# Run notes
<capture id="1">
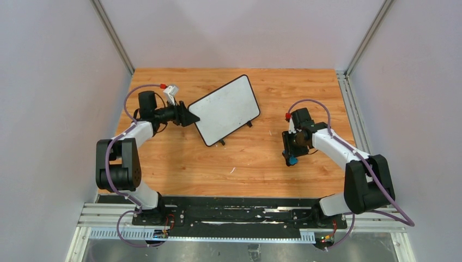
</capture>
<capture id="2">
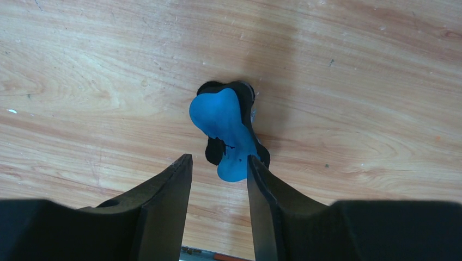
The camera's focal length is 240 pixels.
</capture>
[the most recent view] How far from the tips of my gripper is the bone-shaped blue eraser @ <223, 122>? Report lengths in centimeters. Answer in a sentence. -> That's about 2.5 centimeters.
